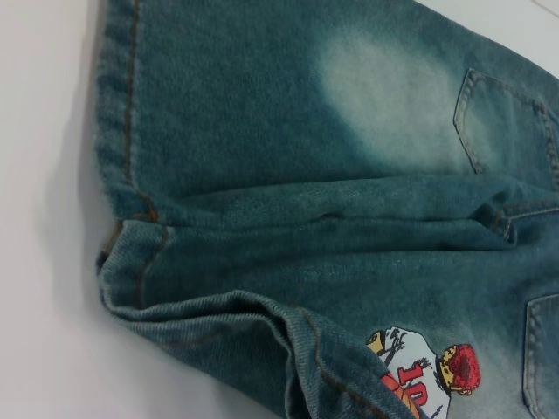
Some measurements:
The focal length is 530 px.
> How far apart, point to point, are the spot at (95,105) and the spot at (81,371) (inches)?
4 in.
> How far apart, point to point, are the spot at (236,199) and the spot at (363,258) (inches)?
3 in.
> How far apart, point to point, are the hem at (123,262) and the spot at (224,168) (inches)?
3 in.
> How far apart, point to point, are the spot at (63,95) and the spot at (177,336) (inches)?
4 in.
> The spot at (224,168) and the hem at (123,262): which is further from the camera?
The spot at (224,168).
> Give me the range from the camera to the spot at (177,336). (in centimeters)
19 cm.
